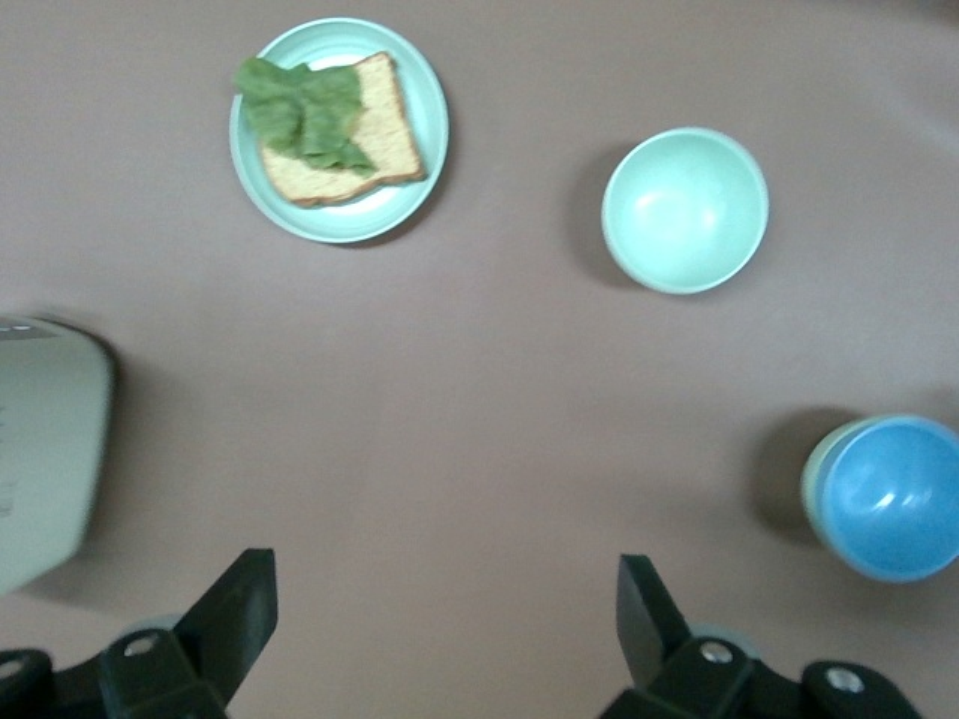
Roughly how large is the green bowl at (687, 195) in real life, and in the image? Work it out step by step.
Real size ≈ 13.8 cm
Edge pixels: (685, 128), (685, 292)
Size in the image = 292 − 128 = 164 px
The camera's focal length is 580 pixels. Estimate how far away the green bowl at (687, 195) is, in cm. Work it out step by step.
Depth = focal length × real size / size in the image = 580 × 13.8 / 164 = 48.8 cm
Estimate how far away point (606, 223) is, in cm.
49.1
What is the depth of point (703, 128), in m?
0.53
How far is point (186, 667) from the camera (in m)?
0.10
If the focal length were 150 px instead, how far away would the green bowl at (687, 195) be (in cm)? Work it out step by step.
Depth = focal length × real size / size in the image = 150 × 13.8 / 164 = 12.6 cm
